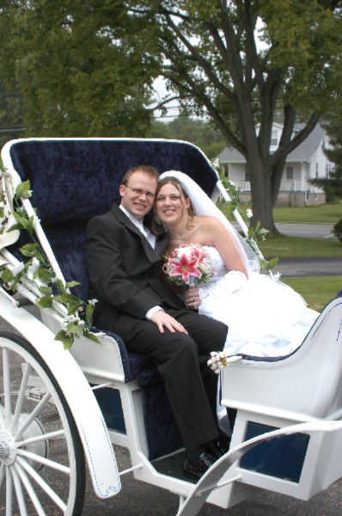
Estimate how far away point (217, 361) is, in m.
2.699
